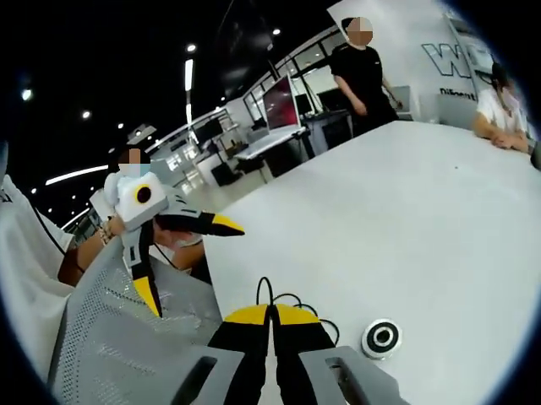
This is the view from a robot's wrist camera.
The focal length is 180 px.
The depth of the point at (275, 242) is 319 millimetres.
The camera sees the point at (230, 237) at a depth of 396 millimetres.
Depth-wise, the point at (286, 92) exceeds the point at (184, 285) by 320 millimetres.
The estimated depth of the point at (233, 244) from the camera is 367 millimetres.
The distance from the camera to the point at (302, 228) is 323 millimetres.
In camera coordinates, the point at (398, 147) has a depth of 455 millimetres.
